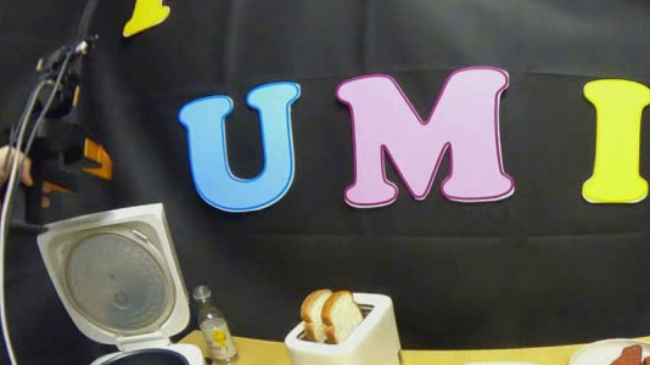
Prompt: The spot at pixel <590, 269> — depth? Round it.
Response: 71 centimeters

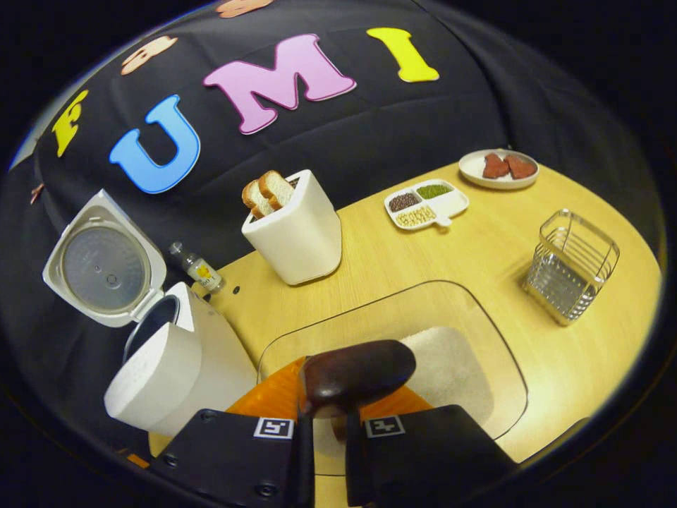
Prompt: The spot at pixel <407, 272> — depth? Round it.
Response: 34 centimeters

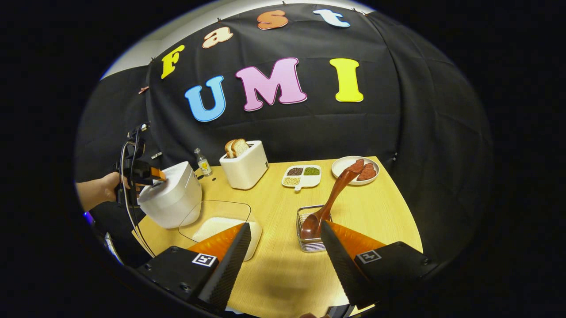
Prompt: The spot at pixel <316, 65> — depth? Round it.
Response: 58 centimeters

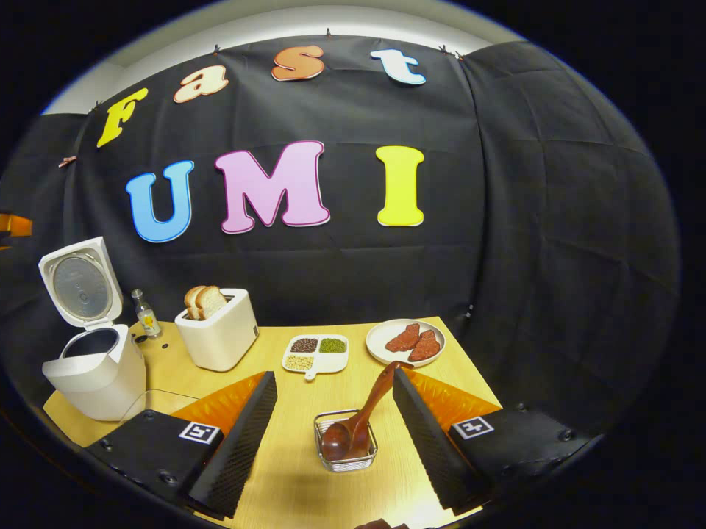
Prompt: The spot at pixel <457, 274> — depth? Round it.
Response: 90 centimeters

